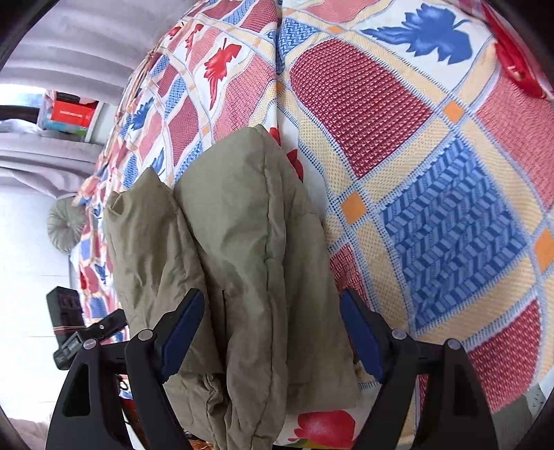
The z-distance from the camera to pixel x=190, y=333 is 91 millimetres.
Relative to the camera, pixel x=326, y=170 sits at a depth of 150 millimetres.
From the camera's viewpoint, the farther of pixel x=145, y=133 and pixel x=341, y=210 is pixel x=145, y=133.
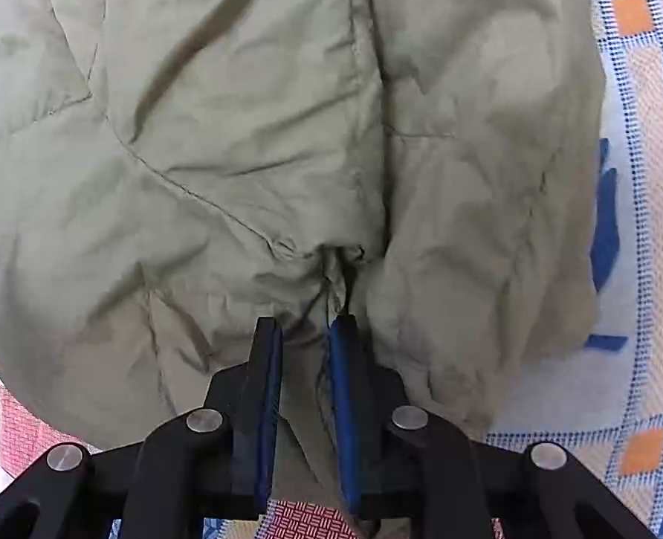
The z-distance from the camera to pixel x=224, y=56 is 108 millimetres.
Relative to the camera, pixel x=618, y=291 sits at a depth of 147 millimetres.
From the camera's viewpoint, the farther of pixel x=620, y=335 and pixel x=153, y=220 is pixel x=620, y=335.
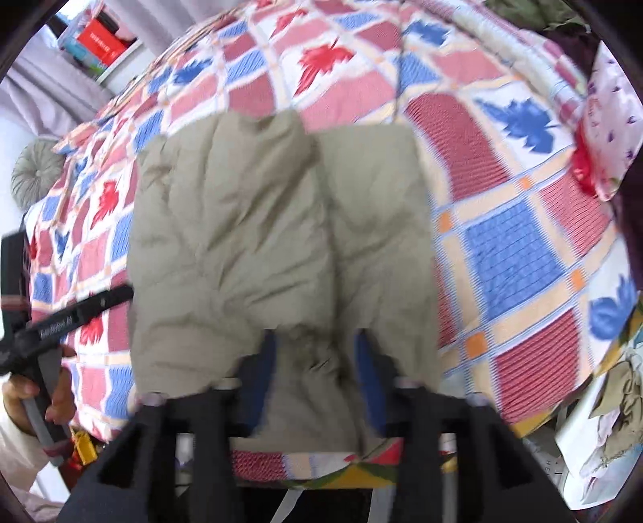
The z-distance from the camera to pixel x=123, y=263 is 351 millimetres.
Relative to the camera, pixel x=421, y=257 sits at a depth of 130 millimetres.
From the camera's viewpoint, the farther of pixel x=366, y=309 and pixel x=524, y=244 is pixel x=524, y=244.
